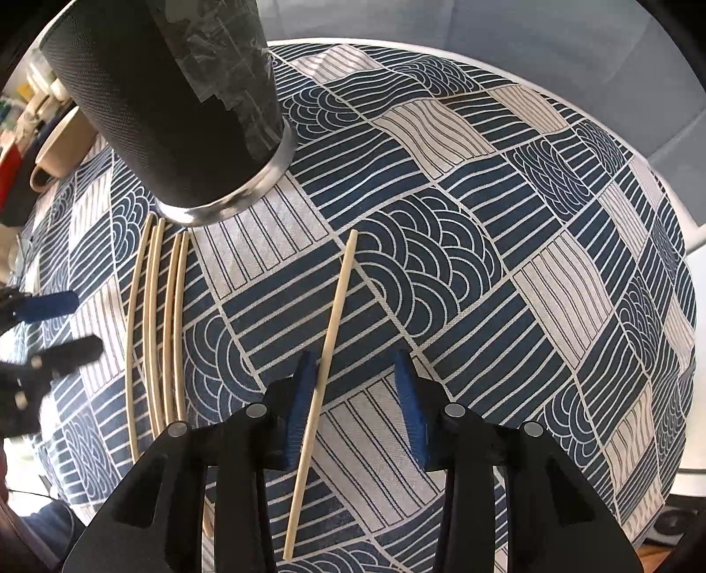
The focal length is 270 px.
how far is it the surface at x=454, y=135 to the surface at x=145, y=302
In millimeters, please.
Estimated: 240 mm.
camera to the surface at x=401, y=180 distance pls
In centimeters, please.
Maybe 15.4 cm.
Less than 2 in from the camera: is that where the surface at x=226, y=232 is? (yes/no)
no
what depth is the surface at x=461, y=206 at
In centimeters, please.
Maybe 14.9 cm.
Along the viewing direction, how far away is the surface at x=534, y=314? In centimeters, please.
Maybe 13.0 cm.
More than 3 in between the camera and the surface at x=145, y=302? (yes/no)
yes
